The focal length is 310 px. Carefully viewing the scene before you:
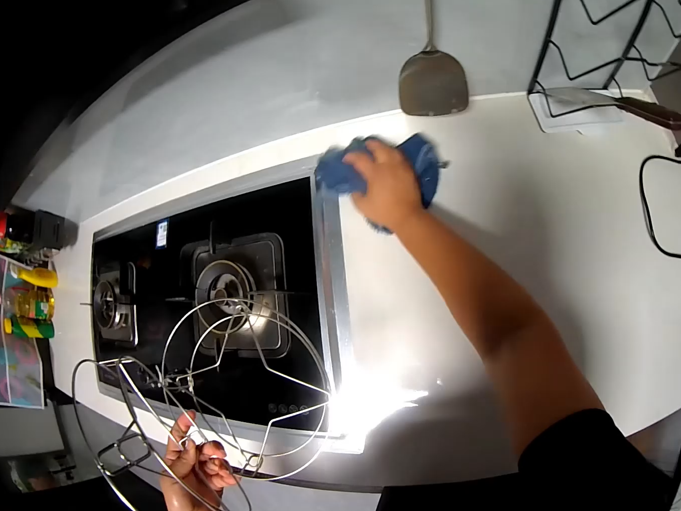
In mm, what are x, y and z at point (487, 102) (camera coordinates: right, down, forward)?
(240, -250, 422)

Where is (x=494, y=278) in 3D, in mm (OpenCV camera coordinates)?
(157, 25, 289)

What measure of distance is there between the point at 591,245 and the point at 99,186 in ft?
3.867

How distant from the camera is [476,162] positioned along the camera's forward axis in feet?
1.377

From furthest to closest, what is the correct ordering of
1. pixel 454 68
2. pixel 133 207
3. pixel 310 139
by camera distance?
pixel 133 207 → pixel 310 139 → pixel 454 68

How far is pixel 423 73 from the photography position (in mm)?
333

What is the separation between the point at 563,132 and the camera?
1.214ft

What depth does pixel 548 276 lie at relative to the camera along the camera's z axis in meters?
0.359

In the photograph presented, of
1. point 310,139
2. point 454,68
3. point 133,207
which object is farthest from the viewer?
point 133,207

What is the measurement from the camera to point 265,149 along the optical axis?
536 millimetres

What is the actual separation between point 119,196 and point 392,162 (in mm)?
746

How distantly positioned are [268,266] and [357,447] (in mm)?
324

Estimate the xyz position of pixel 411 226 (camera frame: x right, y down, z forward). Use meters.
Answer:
(0.087, -0.035, 0.372)

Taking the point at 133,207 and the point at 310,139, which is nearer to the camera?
the point at 310,139

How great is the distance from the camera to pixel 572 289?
0.336 metres

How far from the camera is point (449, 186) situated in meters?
0.431

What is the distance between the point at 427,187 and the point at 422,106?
11.9 cm

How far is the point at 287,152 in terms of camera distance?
518mm

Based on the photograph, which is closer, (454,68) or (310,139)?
(454,68)

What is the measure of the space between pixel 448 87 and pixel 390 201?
0.174 m

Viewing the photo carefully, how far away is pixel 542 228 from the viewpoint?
37.5cm

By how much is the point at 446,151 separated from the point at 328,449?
51.4 centimetres
